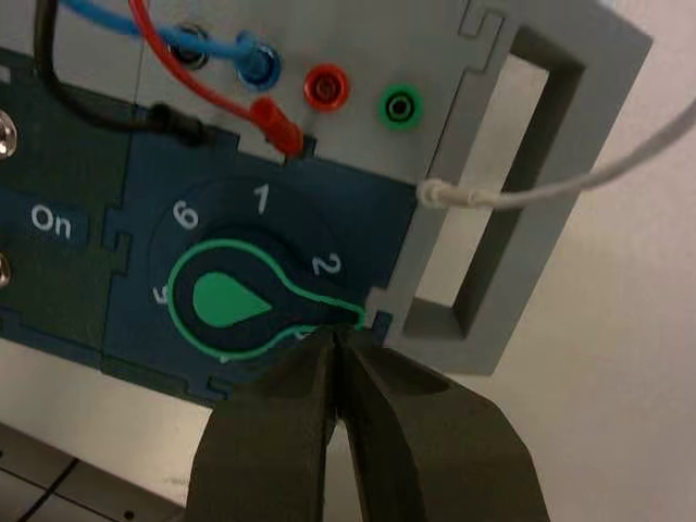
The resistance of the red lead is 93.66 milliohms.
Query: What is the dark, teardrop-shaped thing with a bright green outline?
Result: It is a rotary selector knob with a pointed end.
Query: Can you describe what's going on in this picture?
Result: A dark two-jawed gripper reaches up to the tip of a rotary knob on a panel marked with numbers. Above the knob are coloured sockets, with black, blue and red leads running around them. A grey frame-like handle sits on the right with a pale cable passing over it, and the surface beyond it is light and plain.
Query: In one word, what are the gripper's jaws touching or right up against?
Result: Knob
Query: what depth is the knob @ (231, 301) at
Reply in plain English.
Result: Its depth is about 144mm.
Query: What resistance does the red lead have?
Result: The red lead has a resistance of 93.66 milliohms.
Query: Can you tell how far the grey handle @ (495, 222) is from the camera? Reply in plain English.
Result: The depth is 170mm.
